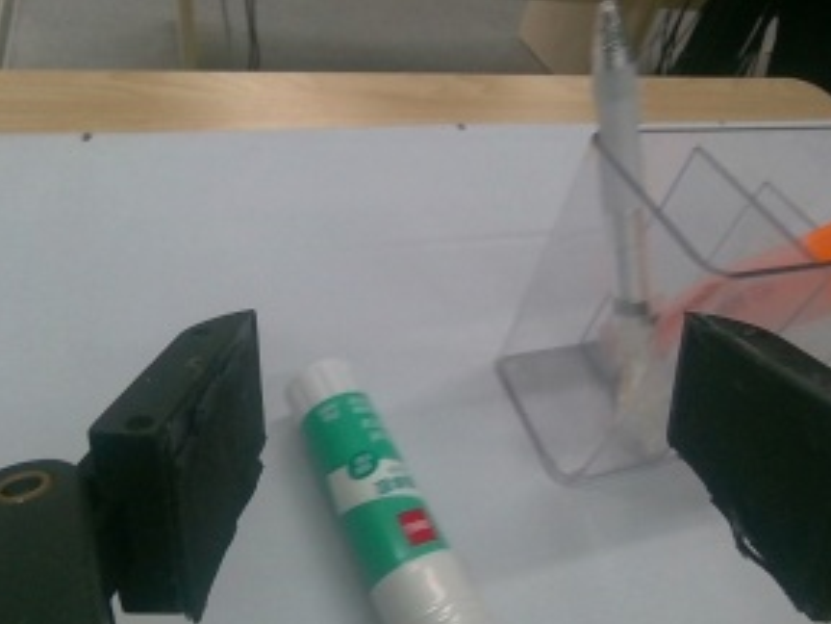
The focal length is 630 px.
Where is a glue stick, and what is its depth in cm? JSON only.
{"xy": [428, 602], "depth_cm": 16.1}
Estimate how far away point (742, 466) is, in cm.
8.3
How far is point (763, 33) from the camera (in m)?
1.328
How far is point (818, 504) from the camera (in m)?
0.071
